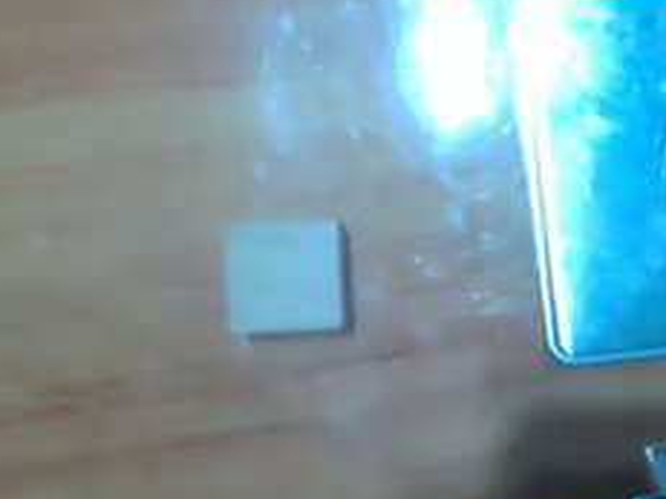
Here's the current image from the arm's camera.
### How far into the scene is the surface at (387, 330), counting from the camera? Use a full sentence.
The camera sees the surface at (387, 330) at a depth of 37.8 cm.

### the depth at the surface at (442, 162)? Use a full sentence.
The camera's distance to the surface at (442, 162) comes out to 37.4 cm.

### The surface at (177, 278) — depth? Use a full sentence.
From where the picture was taken, the surface at (177, 278) is about 38.4 cm away.

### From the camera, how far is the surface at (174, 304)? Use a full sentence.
The surface at (174, 304) sits 38.5 cm from the camera.

